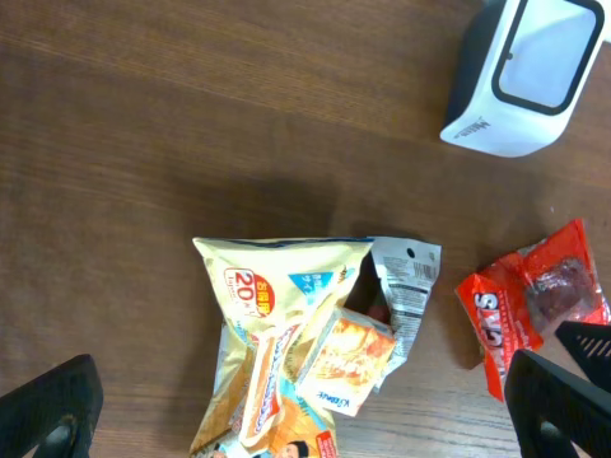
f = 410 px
Question: depth of the surface at (387, 41)
Answer: 371 mm

Question: Next: the surface at (57, 112) or the surface at (374, 74), which is closer to the camera?
Answer: the surface at (57, 112)

Question: So how far is the surface at (304, 211) from the surface at (391, 430)?
Answer: 214 mm

Question: How far does the camera sit from the surface at (391, 430)?
Answer: 374 mm

Question: i need the depth for the surface at (200, 206)
Answer: 338 mm

